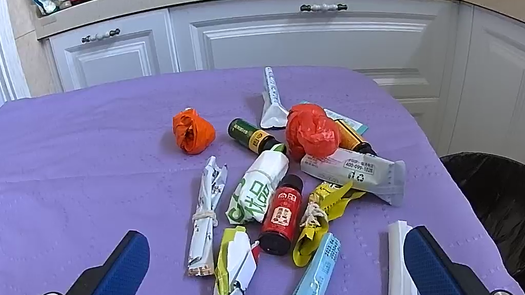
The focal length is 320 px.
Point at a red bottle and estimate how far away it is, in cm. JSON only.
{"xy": [277, 231], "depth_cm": 20.5}
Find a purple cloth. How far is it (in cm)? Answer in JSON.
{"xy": [44, 191], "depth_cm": 27.8}
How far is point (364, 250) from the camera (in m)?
0.211
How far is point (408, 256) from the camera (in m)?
0.107
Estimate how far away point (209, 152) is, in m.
0.329
